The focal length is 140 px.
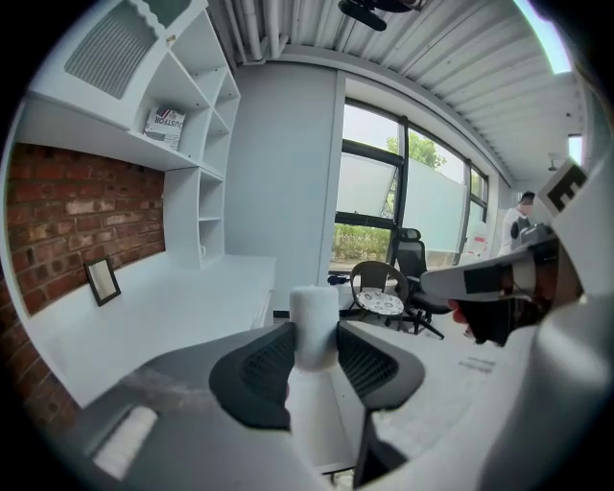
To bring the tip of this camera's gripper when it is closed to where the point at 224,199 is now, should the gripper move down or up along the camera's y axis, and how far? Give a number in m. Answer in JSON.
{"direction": "up", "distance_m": 0.363}

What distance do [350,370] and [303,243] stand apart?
3.842 ft

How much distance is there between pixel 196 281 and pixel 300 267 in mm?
879

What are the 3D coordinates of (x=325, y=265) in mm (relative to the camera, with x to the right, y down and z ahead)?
(137, 159, 1326)

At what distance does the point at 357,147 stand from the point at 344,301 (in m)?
1.69

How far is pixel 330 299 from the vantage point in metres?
0.11

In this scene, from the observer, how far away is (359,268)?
129.9 cm

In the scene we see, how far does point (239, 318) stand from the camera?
14.38 inches

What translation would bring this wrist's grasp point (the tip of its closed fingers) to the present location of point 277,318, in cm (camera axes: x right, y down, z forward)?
(-34.2, 66.2, 124.6)

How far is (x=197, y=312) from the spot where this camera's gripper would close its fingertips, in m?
0.44

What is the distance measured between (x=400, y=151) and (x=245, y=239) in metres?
2.05

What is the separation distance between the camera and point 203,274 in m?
0.58

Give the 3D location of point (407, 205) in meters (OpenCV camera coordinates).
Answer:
(1.248, -0.552, 1.635)

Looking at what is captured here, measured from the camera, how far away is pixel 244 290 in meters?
0.52

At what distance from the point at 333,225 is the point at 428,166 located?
5.836ft

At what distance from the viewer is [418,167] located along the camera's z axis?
1.54m

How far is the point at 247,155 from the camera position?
1013mm

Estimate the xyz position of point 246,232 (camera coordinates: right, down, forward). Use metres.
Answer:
(-0.542, -0.131, 1.147)

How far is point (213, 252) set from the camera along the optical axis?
2.791 ft

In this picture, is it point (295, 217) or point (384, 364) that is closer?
point (384, 364)

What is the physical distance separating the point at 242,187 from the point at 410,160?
2.02 meters

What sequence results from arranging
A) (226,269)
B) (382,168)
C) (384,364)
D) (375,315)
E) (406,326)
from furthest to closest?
(382,168), (406,326), (375,315), (226,269), (384,364)

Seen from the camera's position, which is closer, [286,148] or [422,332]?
[286,148]

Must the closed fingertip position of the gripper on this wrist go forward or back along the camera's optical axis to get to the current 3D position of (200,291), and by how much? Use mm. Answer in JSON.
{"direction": "forward", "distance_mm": 343}

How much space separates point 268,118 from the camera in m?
0.96

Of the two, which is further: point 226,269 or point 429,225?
point 429,225

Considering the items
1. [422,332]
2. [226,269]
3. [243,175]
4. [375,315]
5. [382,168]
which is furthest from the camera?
[382,168]
